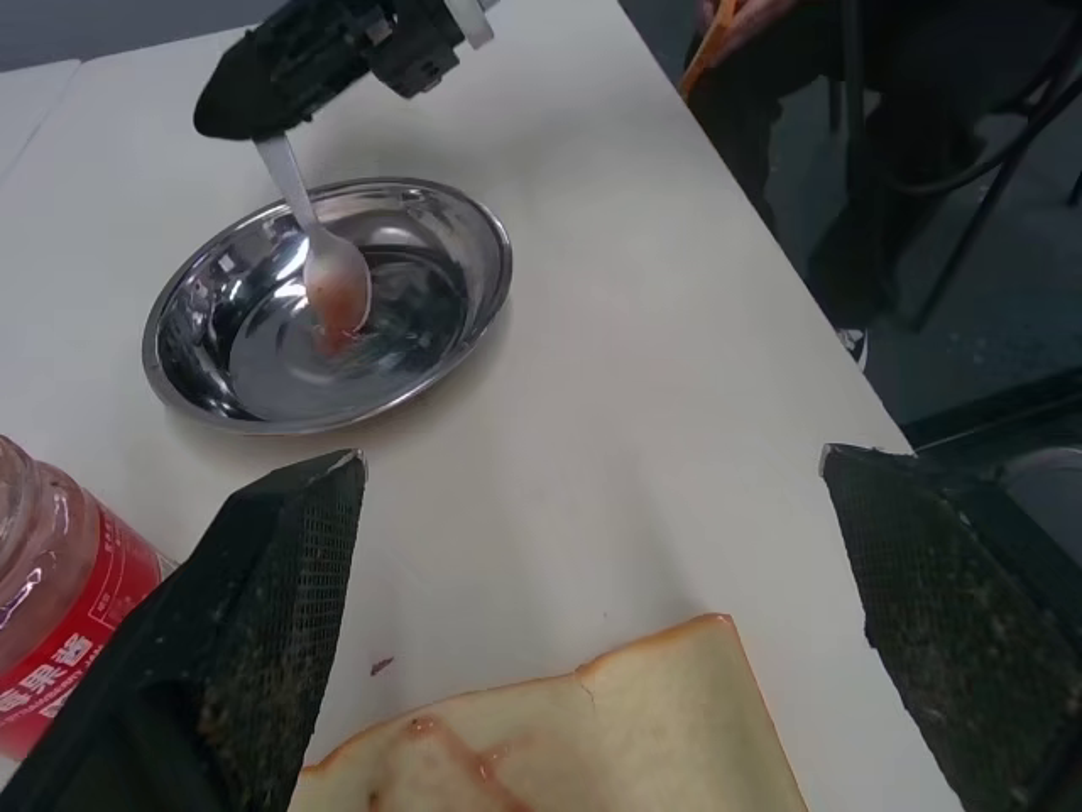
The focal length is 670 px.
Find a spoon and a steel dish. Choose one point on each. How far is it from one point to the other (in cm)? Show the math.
Spoon: pixel (322, 256), depth ~ 26.9 cm
Steel dish: pixel (450, 227), depth ~ 27.7 cm
Difference in the image plane ~ 5.3 cm
Depth difference = 27.7 - 26.9 = 0.8 cm
Total distance = sqrt(difference in the image plane**2 + depth difference**2) = sqrt(5.3**2 + 0.8**2) = 5.4 cm
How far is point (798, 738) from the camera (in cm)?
16.6
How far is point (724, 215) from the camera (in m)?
0.29
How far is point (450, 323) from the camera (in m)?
0.26
